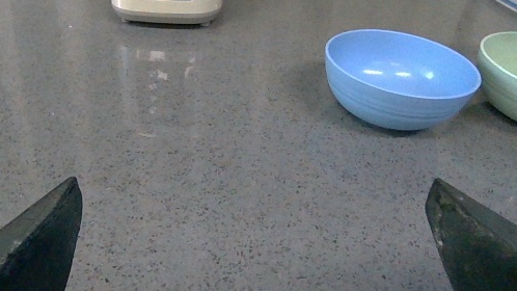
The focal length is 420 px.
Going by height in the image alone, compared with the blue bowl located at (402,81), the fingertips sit lower.
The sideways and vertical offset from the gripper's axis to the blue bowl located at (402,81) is 7.4in right and 4.8in down.
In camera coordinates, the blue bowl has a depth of 16.7in.
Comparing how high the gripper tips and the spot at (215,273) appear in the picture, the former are higher.
